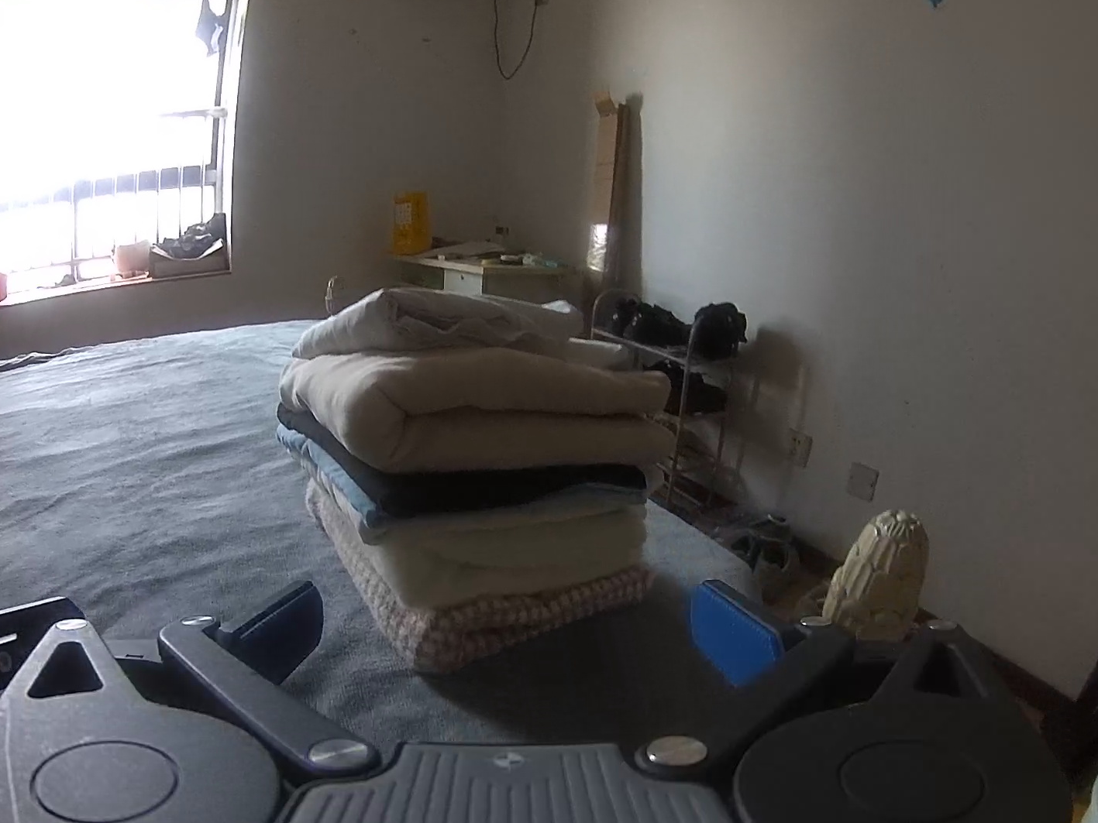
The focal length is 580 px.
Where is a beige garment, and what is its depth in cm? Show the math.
Position in the image: (476, 408)
Edges: (474, 349), (478, 469)
Size in the image = √((478 − 474)² + (469 − 349)²) = 120 px
True size ≈ 7.3 cm
Depth = focal length × true size / size in the image = 580 × 7.3 / 120 = 35.3 cm
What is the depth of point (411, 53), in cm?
208.0
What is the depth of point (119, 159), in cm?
214.3
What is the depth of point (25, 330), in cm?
169.7
